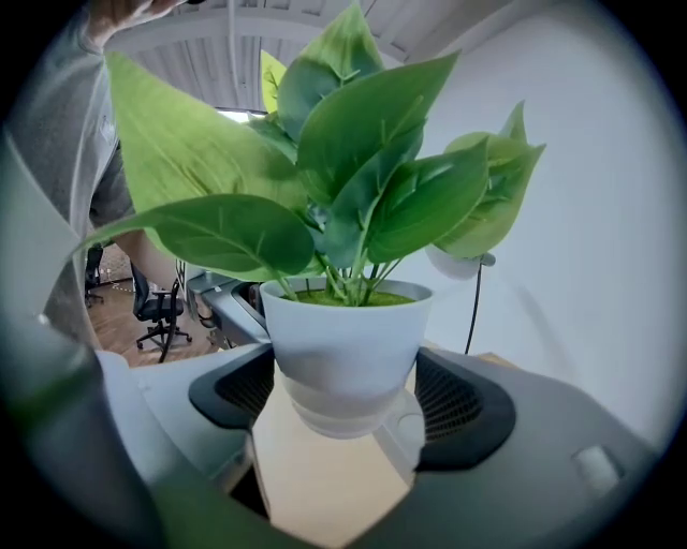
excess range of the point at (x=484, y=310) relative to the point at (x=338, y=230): 464 millimeters
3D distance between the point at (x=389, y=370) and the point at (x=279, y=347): 50 millimeters
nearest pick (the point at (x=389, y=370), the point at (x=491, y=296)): the point at (x=389, y=370)
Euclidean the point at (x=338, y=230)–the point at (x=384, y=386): 75 millimeters
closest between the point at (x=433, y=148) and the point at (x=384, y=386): the point at (x=384, y=386)
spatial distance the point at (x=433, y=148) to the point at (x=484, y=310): 910 millimeters
